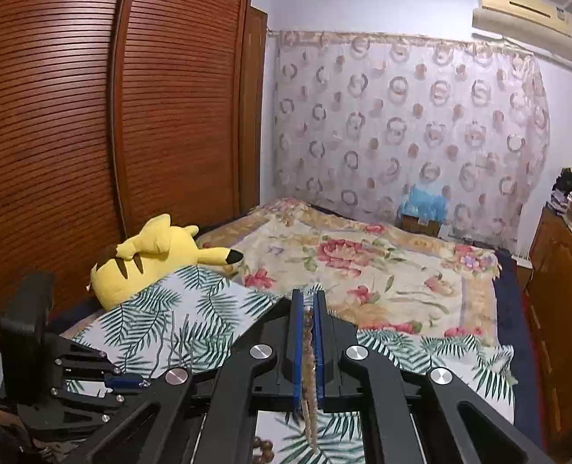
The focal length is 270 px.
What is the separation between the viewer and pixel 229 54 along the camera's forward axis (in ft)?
3.80

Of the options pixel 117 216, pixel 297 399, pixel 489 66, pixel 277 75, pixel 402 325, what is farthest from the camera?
pixel 277 75

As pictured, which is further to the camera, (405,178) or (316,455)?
(405,178)

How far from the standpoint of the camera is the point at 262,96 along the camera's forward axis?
2241 mm

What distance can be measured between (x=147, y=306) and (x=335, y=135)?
77.13 inches

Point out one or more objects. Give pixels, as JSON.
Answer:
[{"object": "necklace", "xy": [308, 358]}]

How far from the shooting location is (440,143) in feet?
5.47

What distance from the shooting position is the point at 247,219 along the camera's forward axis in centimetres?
142.4

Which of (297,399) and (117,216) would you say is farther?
(117,216)

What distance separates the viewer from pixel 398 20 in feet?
4.79

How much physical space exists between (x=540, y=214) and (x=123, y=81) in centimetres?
262.4

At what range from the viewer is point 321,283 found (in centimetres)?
99.5

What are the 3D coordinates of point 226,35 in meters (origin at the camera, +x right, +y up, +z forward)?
(-0.326, 0.998, 1.086)

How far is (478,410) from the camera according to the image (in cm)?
4.5

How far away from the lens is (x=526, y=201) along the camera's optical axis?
139.1cm

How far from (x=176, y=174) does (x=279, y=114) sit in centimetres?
142.3

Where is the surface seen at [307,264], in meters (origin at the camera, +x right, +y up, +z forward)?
(0.091, -0.134, 1.121)

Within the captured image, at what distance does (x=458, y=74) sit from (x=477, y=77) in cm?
15.0
